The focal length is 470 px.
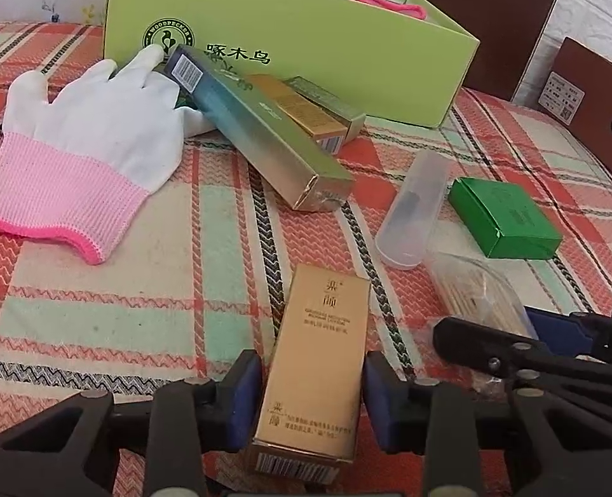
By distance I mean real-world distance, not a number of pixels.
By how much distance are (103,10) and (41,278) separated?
35.3cm

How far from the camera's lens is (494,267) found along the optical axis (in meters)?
0.265

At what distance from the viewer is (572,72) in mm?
509

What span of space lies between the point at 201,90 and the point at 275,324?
0.513 feet

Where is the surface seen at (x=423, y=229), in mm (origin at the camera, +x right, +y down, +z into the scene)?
(66, -11, 261)

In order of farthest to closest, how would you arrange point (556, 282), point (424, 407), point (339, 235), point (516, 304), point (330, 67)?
point (330, 67)
point (556, 282)
point (339, 235)
point (516, 304)
point (424, 407)

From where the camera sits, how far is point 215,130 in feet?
0.937

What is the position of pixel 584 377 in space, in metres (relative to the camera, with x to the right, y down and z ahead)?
(0.090, 0.042, 0.129)

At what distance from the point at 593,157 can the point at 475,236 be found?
32.2cm

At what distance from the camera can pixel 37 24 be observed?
367 millimetres

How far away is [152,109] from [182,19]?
0.093m

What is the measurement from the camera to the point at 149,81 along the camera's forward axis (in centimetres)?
25.2

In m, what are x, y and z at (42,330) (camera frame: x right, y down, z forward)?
(-0.097, 0.030, 0.152)

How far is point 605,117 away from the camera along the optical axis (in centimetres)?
46.3

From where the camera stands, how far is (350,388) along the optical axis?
0.447 feet

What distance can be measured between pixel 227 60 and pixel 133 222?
16.3 cm

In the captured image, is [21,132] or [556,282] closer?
[21,132]

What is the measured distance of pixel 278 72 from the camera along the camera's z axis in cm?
32.8

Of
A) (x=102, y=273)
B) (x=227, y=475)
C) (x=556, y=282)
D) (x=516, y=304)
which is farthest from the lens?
(x=556, y=282)

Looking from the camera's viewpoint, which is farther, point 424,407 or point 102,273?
point 102,273

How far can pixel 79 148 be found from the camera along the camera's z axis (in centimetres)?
21.1

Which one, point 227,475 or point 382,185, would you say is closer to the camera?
point 227,475

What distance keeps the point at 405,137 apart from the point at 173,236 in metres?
0.220
